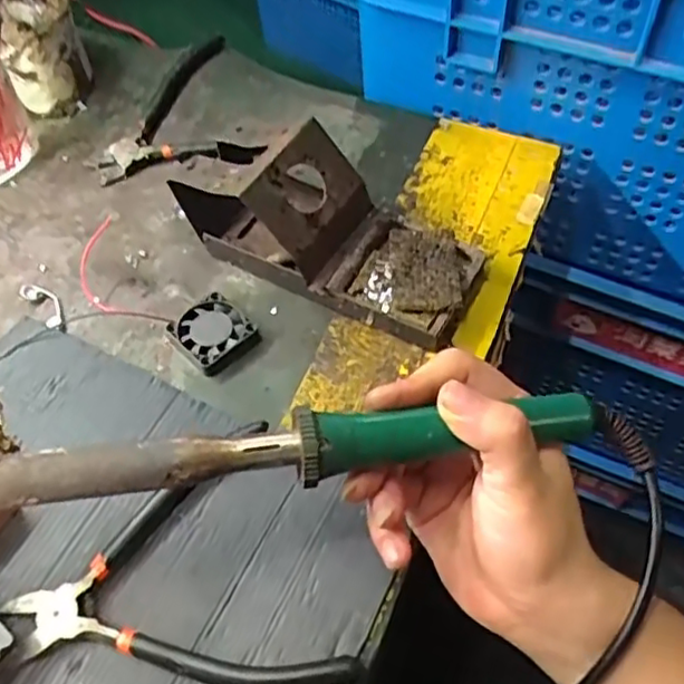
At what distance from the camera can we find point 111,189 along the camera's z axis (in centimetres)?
49.0

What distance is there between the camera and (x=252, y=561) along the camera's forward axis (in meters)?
0.343

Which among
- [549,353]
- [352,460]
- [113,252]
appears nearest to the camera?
[352,460]

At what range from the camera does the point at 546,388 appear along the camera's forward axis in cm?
77.1

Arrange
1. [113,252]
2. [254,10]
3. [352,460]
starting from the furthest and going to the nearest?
[254,10]
[113,252]
[352,460]

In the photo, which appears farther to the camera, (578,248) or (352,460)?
(578,248)

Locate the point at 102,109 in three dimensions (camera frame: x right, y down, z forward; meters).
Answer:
(-0.183, -0.177, 0.550)

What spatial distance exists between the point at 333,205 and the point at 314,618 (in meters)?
0.219

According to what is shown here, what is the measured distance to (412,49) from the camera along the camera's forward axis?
20.61 inches

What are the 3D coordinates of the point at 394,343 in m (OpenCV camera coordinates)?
(0.030, 0.001, 0.418)

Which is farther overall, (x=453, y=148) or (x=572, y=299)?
(x=572, y=299)

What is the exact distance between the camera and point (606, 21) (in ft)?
1.474

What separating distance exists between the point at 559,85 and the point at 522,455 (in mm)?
317

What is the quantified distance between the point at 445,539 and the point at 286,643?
85mm

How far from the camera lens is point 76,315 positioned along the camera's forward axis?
43.2cm

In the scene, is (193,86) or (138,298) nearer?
(138,298)

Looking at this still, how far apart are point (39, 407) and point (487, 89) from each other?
1.209 ft

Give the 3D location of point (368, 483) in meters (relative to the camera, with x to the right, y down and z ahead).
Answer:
(0.011, 0.058, 0.295)

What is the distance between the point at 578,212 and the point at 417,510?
0.334m

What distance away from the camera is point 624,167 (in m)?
0.525

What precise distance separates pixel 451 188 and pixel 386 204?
0.048m

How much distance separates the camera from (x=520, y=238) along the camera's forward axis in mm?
461

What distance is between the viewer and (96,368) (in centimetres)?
40.6
